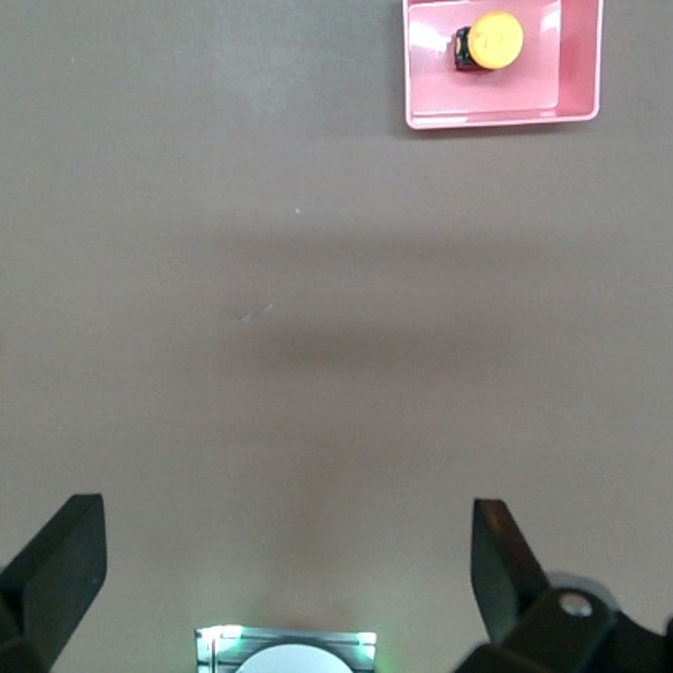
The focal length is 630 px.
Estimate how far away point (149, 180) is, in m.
0.551
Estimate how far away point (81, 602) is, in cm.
13.6
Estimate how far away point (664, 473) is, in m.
0.612
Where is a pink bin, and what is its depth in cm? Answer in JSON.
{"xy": [583, 59], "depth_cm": 48.0}
